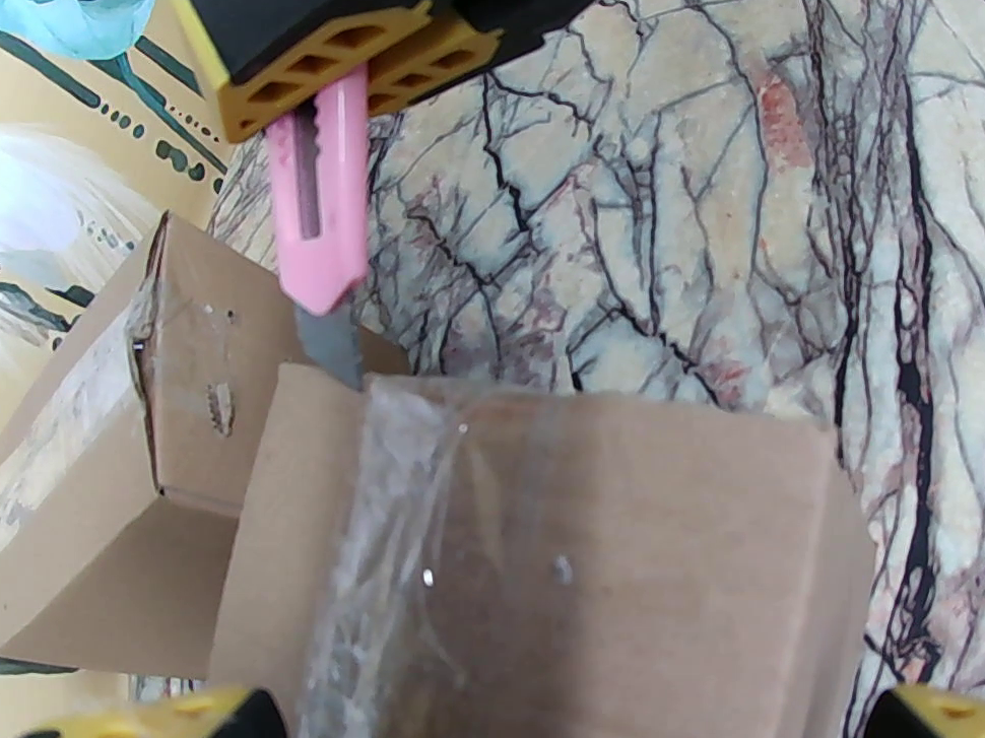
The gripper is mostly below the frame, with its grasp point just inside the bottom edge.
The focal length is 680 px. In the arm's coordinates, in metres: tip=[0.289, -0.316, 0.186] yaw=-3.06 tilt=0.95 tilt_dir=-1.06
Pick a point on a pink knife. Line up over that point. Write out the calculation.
Pink knife: at (316, 206)
Spot straight below the gripper: (773, 661)
Error right in the image ≈ -0.047 m
Error up in the image ≈ 0.097 m
Image right, in the arm's axes = (cos(yaw), sin(yaw)) = (cos(-3.06), sin(-3.06)) = (-0.997, -0.082)
Image up, in the arm's axes = (-sin(yaw), cos(yaw)) = (0.082, -0.997)
Move = error right · image right + error up · image up = -0.047 · (-0.997, -0.082) + 0.097 · (0.082, -0.997) = (0.055, -0.093) m
New position = tip + move = (0.289, -0.316) + (0.055, -0.093) = (0.344, -0.409) m
Length of the move = √(0.055² + (-0.093)²) = 0.108 m
Lined up before the move (within 0.02 m)? 0.108 ≥ 0.02, so no
